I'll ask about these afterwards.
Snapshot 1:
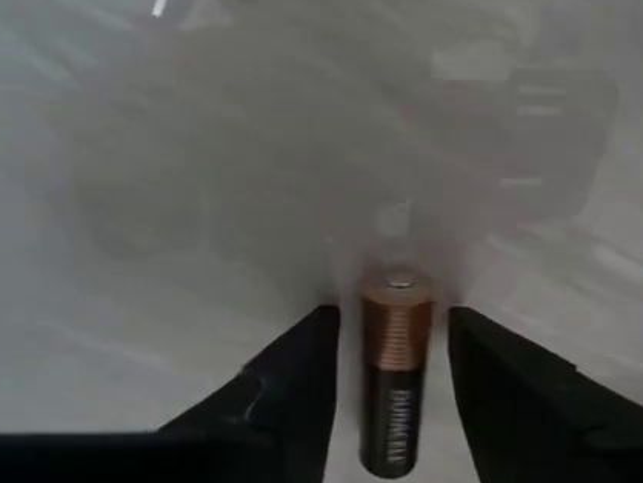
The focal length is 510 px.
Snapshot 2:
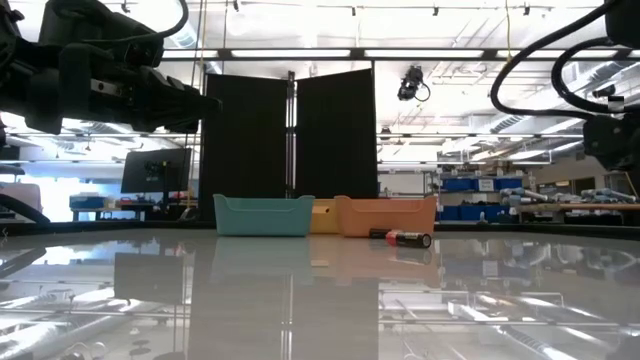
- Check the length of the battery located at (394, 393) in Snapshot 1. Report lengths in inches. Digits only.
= 1.8
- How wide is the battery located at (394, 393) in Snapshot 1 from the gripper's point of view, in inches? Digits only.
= 0.5
